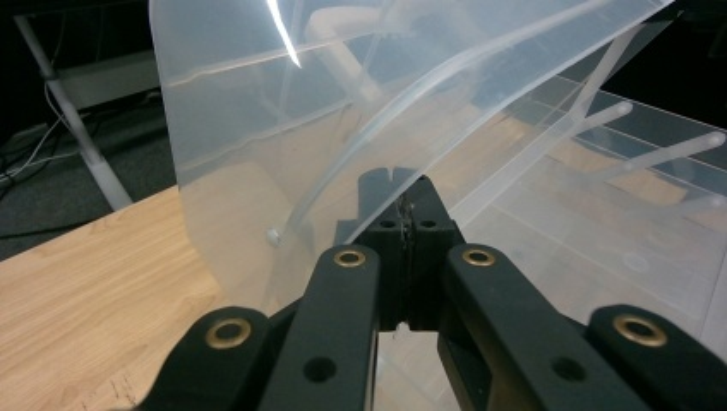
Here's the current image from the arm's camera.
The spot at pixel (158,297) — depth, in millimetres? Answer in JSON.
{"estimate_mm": 348}

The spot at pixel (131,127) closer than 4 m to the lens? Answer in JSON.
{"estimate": true}

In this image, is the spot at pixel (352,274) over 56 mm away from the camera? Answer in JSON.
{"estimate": true}

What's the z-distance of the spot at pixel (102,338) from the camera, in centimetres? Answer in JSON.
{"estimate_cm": 32}

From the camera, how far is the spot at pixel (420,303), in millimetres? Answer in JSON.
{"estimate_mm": 93}

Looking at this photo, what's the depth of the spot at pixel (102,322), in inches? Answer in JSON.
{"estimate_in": 13}

